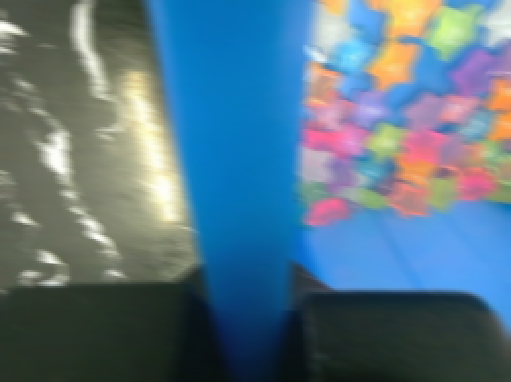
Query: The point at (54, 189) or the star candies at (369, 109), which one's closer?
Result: The star candies at (369, 109).
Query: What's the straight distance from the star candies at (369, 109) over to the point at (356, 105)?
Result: 0.3 inches.
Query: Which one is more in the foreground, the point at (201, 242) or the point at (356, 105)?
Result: The point at (201, 242).
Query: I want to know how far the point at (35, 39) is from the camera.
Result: 6.7 inches.
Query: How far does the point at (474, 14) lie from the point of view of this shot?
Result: 5.2 inches.
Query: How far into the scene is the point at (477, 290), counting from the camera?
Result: 5.7 inches.
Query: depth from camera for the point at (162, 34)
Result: 1.3 inches.
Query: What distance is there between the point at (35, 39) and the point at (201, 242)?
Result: 7.3 inches.
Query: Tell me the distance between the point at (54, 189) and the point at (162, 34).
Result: 8.4 inches.
